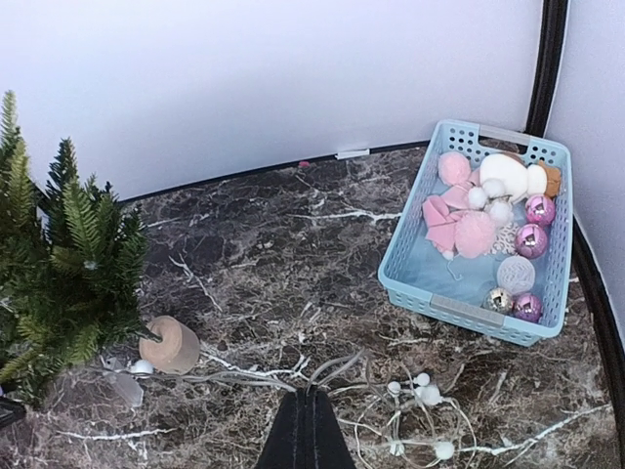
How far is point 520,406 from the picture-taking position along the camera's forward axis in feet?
0.952

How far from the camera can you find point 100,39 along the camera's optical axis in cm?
42.7

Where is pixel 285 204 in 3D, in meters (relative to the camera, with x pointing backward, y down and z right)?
(-0.564, -0.051, -0.030)

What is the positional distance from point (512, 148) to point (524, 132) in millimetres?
173

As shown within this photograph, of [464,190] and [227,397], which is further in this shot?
[464,190]

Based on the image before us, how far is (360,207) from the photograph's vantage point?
517mm

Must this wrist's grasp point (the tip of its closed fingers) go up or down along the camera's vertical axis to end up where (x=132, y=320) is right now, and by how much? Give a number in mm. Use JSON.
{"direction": "down", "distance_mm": 43}

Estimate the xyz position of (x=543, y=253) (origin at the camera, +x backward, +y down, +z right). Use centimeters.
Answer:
(-36.9, 2.5, 32.2)

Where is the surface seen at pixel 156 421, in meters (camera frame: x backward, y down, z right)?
(-0.395, 0.265, -0.209)

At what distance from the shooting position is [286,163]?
647 millimetres

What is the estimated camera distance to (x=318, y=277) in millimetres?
467

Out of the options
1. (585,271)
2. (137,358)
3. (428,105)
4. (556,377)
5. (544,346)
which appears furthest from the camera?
(428,105)

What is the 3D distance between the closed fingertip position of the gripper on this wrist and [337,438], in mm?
28

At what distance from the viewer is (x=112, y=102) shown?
0.531 m

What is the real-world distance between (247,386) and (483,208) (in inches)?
15.71

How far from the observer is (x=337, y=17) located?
0.416m

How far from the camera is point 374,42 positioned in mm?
445

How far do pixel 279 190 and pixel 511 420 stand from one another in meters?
0.499

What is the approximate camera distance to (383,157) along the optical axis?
0.568 meters

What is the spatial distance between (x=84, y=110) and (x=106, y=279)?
462 mm

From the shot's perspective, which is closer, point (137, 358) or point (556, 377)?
point (556, 377)

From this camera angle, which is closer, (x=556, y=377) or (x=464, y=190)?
(x=556, y=377)

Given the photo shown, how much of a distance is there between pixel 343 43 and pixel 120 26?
0.361 meters

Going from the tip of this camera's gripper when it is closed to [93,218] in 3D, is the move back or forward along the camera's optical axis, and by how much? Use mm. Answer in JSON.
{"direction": "forward", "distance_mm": 163}

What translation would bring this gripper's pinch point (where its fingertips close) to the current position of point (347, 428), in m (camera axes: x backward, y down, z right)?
(-0.245, 0.169, 0.050)

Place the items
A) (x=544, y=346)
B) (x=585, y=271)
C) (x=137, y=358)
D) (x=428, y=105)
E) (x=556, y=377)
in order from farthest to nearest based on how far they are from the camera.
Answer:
1. (x=428, y=105)
2. (x=137, y=358)
3. (x=585, y=271)
4. (x=544, y=346)
5. (x=556, y=377)

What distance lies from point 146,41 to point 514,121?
673mm
